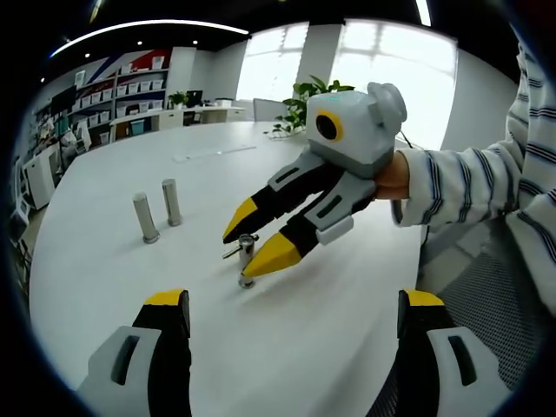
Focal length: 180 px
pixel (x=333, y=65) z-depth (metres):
2.038
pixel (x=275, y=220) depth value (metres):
0.286
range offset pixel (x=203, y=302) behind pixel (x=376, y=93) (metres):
0.041
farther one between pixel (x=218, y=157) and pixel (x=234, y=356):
pixel (x=218, y=157)
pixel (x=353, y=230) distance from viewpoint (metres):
0.300
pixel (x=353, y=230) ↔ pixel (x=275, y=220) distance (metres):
0.132
